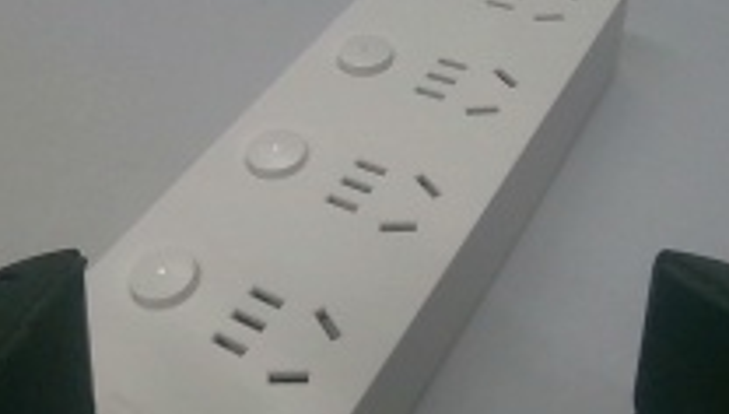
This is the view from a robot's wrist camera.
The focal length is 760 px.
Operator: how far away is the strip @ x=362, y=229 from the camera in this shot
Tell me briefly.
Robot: The z-distance from the camera to the strip @ x=362, y=229 is 163 mm.
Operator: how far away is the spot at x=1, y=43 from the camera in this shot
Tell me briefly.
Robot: The z-distance from the camera to the spot at x=1, y=43 is 275 mm.
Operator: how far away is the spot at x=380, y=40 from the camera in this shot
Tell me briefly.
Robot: The z-distance from the camera to the spot at x=380, y=40 is 206 mm.
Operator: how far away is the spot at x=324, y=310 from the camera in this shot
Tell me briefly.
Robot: The z-distance from the camera to the spot at x=324, y=310 is 149 mm.
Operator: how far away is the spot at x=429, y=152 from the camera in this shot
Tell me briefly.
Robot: The z-distance from the camera to the spot at x=429, y=152 is 178 mm.
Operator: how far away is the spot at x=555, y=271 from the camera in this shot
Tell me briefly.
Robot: The z-distance from the camera to the spot at x=555, y=271 is 194 mm.
